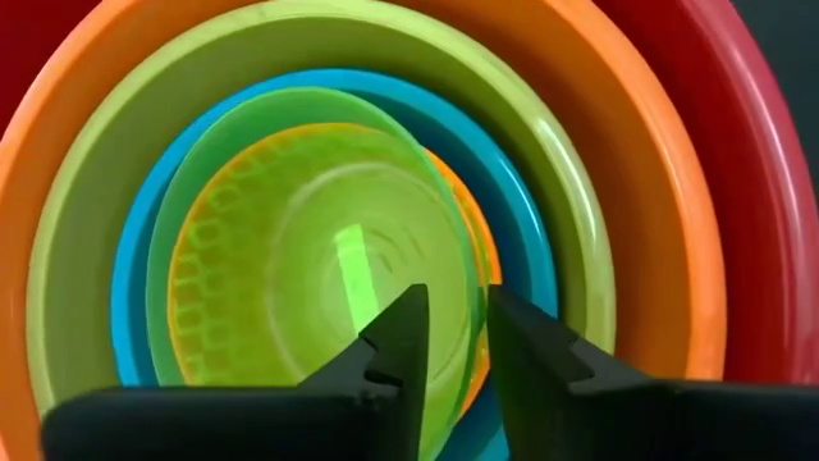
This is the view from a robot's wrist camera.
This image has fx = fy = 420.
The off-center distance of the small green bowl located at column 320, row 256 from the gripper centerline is 4 cm left.
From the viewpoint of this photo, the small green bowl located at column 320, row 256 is 14 cm away.
